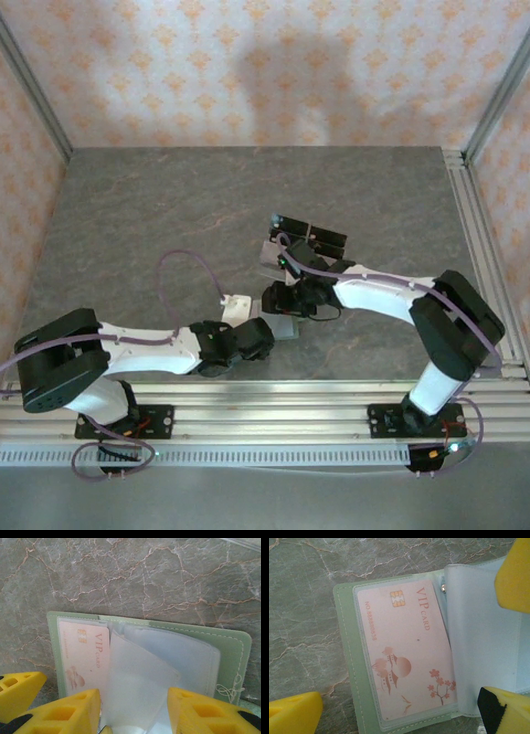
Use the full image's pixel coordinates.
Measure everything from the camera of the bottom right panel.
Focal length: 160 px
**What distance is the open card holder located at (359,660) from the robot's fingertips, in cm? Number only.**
3.5

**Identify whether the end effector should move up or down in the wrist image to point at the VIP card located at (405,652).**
up

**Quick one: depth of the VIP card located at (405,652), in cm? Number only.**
10.6

